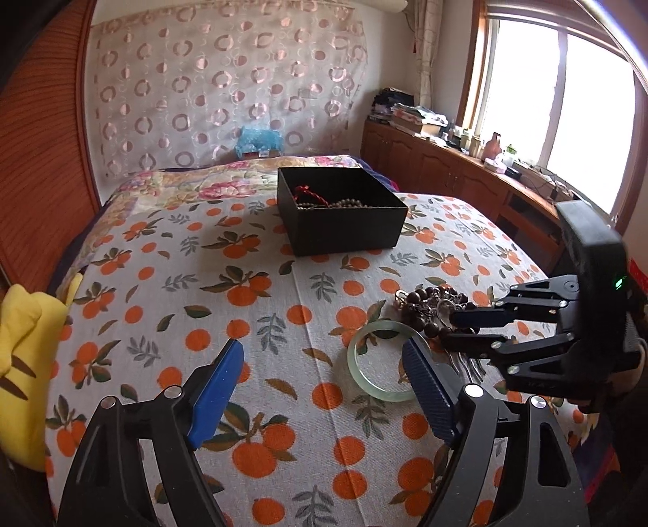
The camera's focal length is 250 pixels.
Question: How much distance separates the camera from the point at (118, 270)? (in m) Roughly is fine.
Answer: roughly 0.21 m

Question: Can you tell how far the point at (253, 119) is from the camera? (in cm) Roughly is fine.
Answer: roughly 170 cm

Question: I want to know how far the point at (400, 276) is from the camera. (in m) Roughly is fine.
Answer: roughly 0.26 m

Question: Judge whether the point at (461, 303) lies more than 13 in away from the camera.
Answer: no

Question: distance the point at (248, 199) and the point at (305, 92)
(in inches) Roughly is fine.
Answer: roughly 76 in

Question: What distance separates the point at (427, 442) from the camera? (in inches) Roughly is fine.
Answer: roughly 5 in

